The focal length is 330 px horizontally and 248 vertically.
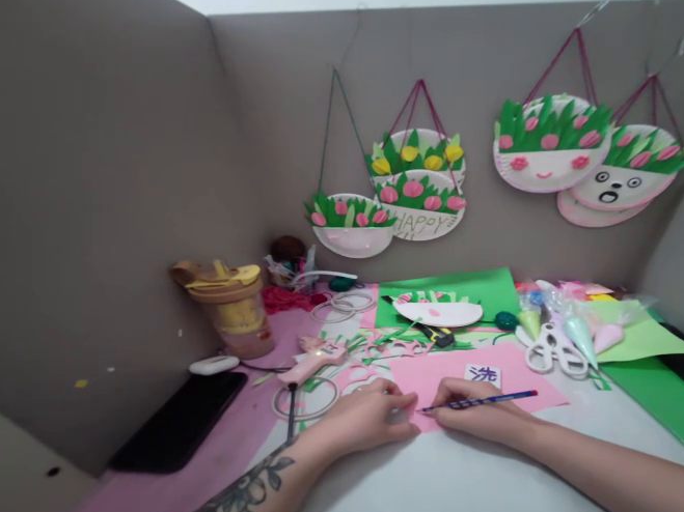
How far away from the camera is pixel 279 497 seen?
0.830 ft

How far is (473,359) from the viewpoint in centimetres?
45.3

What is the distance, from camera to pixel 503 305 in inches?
22.69

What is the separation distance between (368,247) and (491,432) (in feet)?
1.596

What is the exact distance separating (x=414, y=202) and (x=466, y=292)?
0.269m

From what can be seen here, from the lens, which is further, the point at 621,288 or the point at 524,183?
the point at 621,288

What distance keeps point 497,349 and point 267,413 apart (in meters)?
0.353

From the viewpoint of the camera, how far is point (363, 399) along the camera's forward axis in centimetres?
34.1

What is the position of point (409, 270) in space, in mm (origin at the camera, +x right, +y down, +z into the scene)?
(158, 46, 750)

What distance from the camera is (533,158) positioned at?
521 mm

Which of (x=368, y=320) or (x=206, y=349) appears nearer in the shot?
(x=206, y=349)

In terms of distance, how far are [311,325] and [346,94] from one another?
0.516 meters

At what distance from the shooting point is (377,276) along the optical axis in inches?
30.31

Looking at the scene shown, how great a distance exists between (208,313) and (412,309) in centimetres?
32.5

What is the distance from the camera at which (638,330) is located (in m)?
0.447

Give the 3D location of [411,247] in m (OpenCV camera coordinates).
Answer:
(0.155, -0.024, 0.724)

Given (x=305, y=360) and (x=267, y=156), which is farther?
(x=267, y=156)

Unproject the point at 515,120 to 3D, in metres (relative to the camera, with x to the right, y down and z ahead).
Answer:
(0.277, -0.287, 0.517)

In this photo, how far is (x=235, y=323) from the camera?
1.640 ft

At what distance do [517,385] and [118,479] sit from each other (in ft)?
1.540

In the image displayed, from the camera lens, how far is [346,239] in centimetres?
70.0
